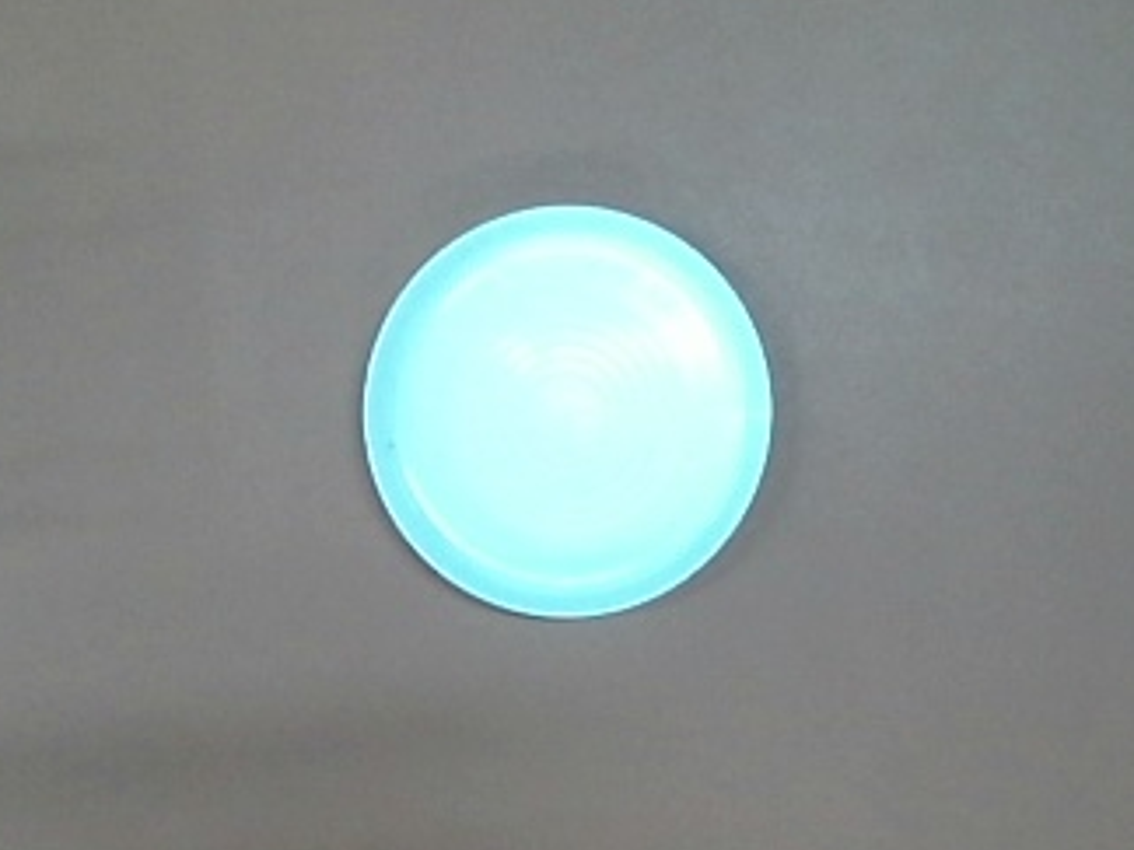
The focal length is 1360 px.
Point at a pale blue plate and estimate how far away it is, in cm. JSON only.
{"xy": [565, 372], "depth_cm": 62.8}
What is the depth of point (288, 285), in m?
0.627
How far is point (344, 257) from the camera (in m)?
0.625
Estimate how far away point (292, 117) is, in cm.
61.7
